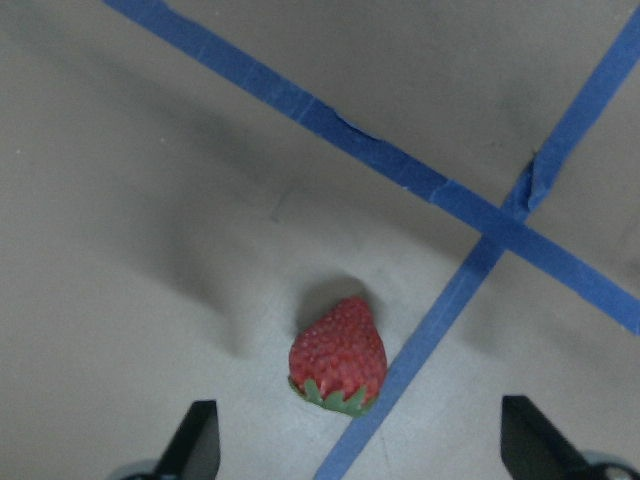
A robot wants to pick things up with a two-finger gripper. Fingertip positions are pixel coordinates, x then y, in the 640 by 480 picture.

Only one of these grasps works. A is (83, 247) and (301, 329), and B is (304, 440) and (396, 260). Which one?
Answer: B

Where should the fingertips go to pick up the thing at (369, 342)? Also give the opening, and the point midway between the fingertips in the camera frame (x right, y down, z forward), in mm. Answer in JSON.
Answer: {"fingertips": [[259, 353], [414, 343]], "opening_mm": 54, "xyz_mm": [5, 37, 162]}

